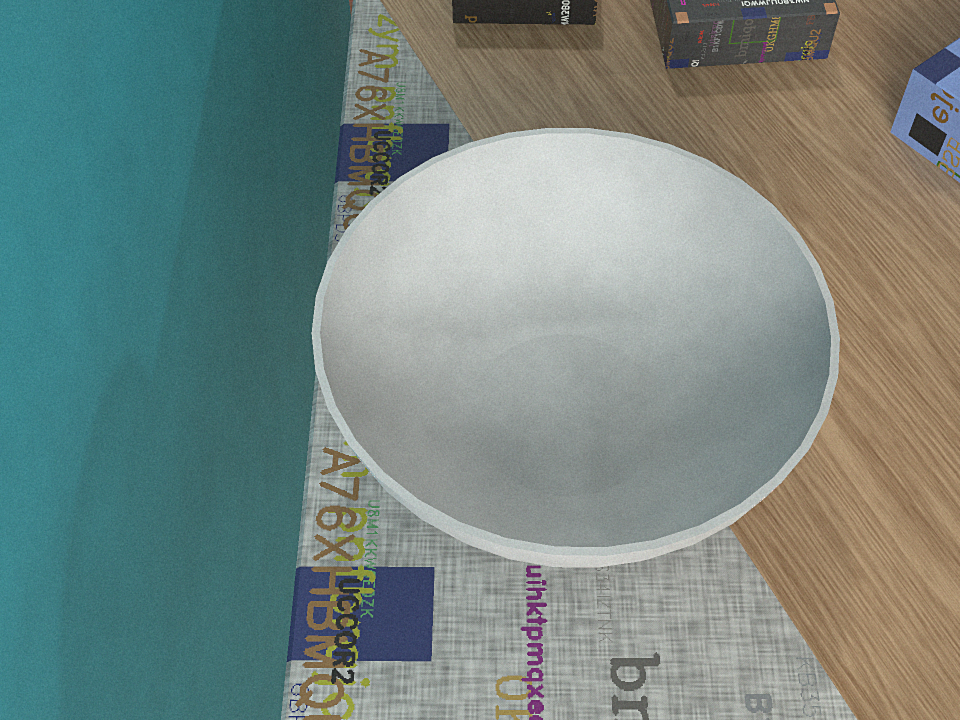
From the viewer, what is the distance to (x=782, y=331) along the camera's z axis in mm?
481

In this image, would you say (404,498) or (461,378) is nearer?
(404,498)

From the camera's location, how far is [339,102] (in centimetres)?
130.5

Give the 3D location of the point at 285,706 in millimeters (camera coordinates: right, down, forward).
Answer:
(-68, 121, 444)

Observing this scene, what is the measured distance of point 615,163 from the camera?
1.674 feet

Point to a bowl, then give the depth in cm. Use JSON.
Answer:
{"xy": [575, 345], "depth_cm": 52.3}

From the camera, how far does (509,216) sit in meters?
0.522

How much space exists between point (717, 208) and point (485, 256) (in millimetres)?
96

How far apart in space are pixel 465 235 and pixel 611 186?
0.205ft

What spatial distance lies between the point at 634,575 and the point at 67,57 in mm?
289

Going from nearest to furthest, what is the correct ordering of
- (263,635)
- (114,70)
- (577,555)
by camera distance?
(577,555), (114,70), (263,635)

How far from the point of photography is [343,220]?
22.37 inches

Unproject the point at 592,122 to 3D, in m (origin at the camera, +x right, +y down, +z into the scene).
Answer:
(0.053, -0.112, 0.601)

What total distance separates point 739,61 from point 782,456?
25.4cm

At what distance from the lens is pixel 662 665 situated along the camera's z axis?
0.450 m

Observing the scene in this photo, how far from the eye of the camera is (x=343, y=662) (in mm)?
452

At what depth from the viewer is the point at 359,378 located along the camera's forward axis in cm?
47.6

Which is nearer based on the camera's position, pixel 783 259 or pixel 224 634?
pixel 783 259
